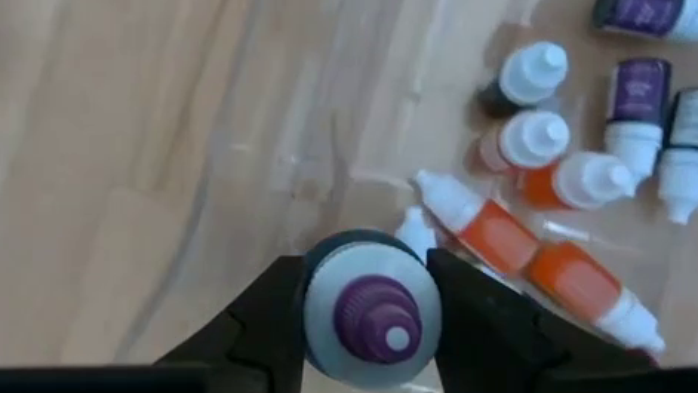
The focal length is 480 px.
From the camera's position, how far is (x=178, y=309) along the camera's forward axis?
0.668ft

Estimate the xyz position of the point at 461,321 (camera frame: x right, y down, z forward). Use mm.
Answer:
(19, 21, 83)

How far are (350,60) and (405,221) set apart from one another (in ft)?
0.236

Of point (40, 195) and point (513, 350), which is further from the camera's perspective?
point (40, 195)

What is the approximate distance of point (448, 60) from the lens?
201 millimetres

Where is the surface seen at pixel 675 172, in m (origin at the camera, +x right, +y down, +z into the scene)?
(0.123, -0.009, 0.187)

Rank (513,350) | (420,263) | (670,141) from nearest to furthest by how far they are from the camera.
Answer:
(513,350) < (420,263) < (670,141)

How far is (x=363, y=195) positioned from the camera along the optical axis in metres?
0.200

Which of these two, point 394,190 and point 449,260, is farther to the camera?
point 394,190

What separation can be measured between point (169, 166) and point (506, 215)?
0.461 feet

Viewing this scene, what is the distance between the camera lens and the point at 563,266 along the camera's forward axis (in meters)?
0.182

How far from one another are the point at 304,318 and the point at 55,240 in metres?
0.174

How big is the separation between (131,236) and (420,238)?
12.5 centimetres

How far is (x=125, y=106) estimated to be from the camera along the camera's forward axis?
0.205m

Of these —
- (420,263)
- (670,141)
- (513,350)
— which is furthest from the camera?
(670,141)

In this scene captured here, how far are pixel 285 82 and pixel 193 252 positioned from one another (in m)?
0.084

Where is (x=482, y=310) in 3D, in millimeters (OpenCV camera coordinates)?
(21, 18, 76)

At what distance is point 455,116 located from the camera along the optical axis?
200 mm

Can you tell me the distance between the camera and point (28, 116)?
0.677 ft

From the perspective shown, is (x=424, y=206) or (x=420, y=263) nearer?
(x=420, y=263)

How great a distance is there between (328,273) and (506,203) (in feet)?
0.408

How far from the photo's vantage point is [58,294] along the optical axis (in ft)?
0.678

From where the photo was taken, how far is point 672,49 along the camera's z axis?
0.199m
